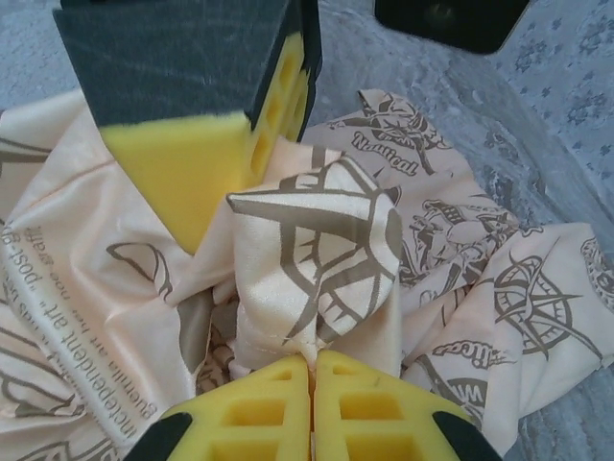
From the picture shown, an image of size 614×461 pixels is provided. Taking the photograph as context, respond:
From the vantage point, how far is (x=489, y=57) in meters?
0.576

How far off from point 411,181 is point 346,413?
27.4 centimetres

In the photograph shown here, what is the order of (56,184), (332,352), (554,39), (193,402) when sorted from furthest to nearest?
(554,39) > (56,184) > (332,352) > (193,402)

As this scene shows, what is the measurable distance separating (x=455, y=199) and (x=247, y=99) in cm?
27.2

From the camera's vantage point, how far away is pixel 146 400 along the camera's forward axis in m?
0.110

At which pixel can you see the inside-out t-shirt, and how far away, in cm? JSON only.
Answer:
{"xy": [317, 250], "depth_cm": 9.0}

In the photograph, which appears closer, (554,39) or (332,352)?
(332,352)

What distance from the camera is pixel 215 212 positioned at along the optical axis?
8.9cm

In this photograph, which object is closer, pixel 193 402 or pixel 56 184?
pixel 193 402

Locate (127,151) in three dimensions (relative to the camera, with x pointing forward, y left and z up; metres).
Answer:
(0.083, 0.040, 0.018)

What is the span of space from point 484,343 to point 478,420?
0.147 ft

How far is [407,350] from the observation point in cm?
20.5

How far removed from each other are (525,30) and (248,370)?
640 mm

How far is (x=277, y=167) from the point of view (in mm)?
99

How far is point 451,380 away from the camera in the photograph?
20.4 centimetres

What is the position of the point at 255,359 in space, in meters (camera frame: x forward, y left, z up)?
(0.099, 0.014, -0.034)

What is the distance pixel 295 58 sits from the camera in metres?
0.100

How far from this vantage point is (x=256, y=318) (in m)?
0.088
